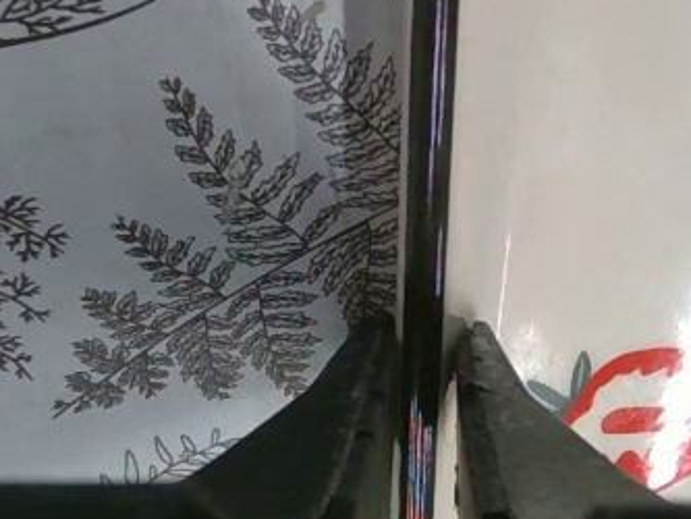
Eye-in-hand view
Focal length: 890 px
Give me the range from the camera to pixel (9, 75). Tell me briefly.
The camera sees pixel (9, 75) at a depth of 4.4 inches.
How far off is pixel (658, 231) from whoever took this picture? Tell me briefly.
Relative to the camera, pixel (658, 231) sits at a depth of 6.3 inches.
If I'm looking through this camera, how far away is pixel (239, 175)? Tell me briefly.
The estimated depth of pixel (239, 175) from the camera is 5.0 inches.
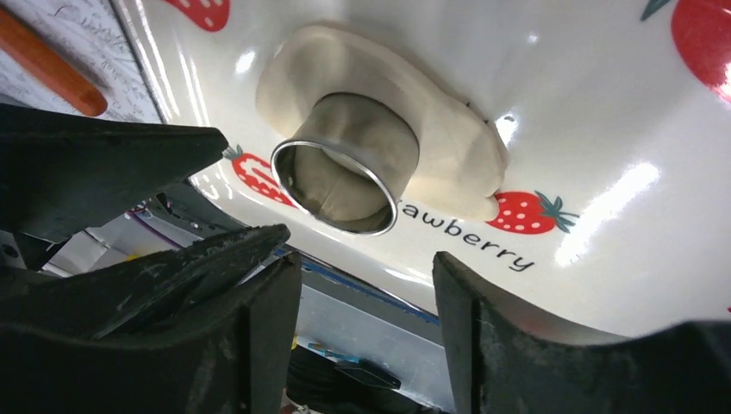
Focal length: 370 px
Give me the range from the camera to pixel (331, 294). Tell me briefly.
The camera sees pixel (331, 294) at a depth of 15.8 inches.
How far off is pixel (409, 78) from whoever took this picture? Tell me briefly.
Relative to the camera, pixel (409, 78) sits at a depth of 5.4 inches.
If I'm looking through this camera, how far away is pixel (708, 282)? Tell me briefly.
The estimated depth of pixel (708, 282) from the camera is 6.4 inches.
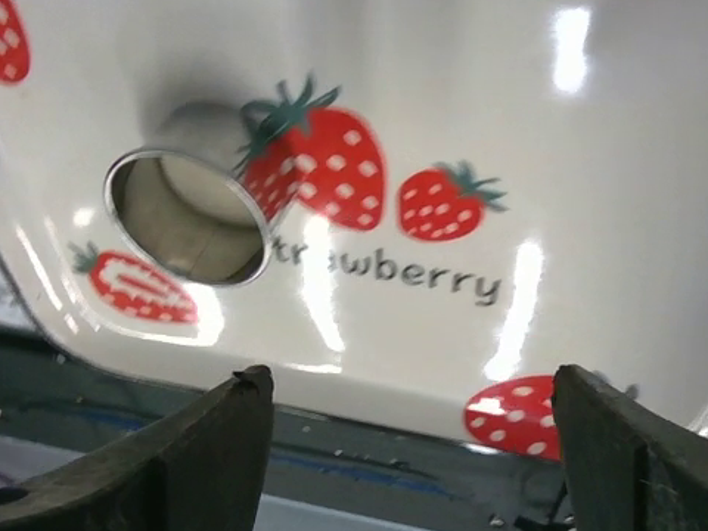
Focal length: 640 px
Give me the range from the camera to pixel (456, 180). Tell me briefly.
The camera sees pixel (456, 180) at a depth of 9.0 inches.
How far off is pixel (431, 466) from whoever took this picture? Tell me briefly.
Relative to the camera, pixel (431, 466) sits at a depth of 14.8 inches.
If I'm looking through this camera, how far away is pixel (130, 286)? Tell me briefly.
The estimated depth of pixel (130, 286) from the camera is 12.7 inches.
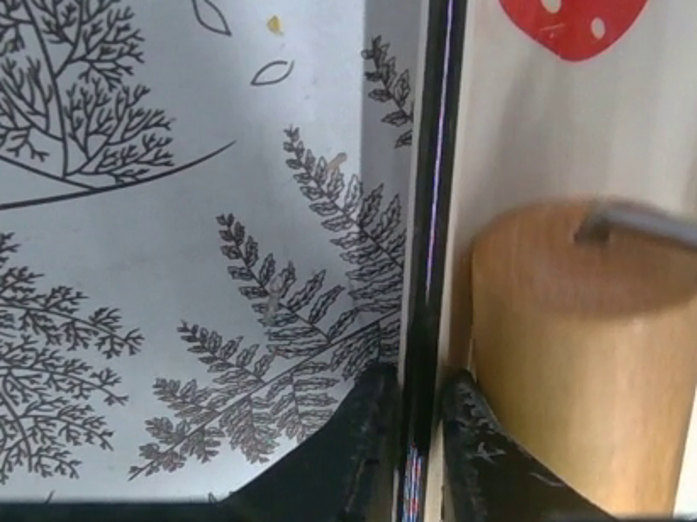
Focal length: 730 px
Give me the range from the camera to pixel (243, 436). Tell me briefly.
The camera sees pixel (243, 436) at a depth of 5.6 inches.
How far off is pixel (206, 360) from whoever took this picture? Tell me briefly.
Relative to the camera, pixel (206, 360) sits at a depth of 5.2 inches.
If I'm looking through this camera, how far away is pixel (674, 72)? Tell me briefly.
The estimated depth of pixel (674, 72) from the camera is 5.5 inches.
